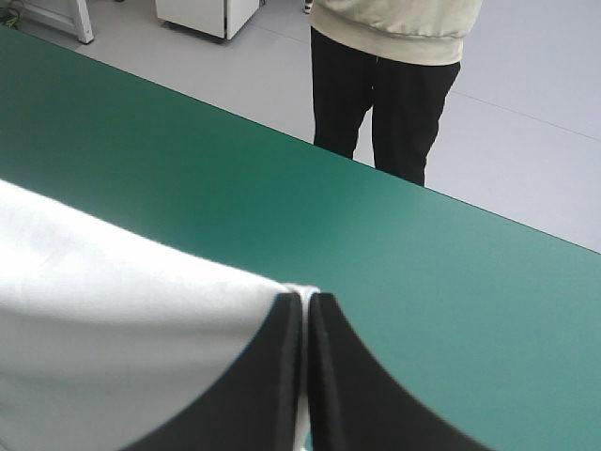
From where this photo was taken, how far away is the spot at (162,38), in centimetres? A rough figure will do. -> About 214 centimetres.
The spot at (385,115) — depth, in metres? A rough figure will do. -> About 1.07 metres.
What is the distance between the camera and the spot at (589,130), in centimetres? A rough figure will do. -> About 200 centimetres.
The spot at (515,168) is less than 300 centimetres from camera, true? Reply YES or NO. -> YES.
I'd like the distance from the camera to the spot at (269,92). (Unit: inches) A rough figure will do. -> About 78 inches.
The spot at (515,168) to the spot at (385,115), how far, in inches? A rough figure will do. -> About 38 inches.
